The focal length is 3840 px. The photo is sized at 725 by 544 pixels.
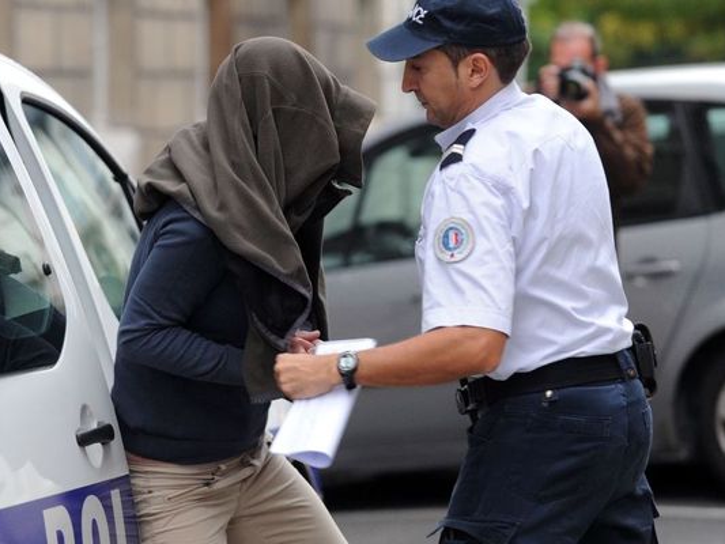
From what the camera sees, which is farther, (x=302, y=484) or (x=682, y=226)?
(x=682, y=226)

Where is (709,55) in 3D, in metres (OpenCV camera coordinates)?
(7.13, -4.46, 78.87)

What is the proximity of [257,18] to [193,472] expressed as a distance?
98.2 ft

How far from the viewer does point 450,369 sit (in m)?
6.81

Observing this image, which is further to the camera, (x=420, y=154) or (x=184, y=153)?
(x=420, y=154)

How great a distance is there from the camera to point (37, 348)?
722cm

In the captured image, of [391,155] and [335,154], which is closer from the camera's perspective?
[335,154]

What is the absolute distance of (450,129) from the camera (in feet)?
24.3

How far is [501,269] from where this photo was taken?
6.87m

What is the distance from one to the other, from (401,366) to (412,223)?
9.74 meters

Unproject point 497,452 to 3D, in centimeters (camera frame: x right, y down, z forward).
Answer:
(26, 34, 733)

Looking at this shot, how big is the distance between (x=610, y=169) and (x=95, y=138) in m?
5.99

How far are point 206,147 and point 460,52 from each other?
0.66 m

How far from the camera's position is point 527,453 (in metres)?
7.26

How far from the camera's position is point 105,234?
9532 millimetres

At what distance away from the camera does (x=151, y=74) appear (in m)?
33.3

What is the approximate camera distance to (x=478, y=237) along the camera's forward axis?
270 inches

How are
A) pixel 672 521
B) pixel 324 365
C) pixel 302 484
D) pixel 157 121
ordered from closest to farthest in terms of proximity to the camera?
pixel 324 365
pixel 302 484
pixel 672 521
pixel 157 121

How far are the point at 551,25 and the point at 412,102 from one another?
86.4 feet

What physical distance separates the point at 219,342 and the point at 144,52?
25.4 meters

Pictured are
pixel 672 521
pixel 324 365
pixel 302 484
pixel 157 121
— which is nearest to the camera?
pixel 324 365

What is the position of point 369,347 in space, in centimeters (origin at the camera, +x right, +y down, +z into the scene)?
(1, 14, 708)

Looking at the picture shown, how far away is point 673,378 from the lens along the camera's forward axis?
1622 centimetres
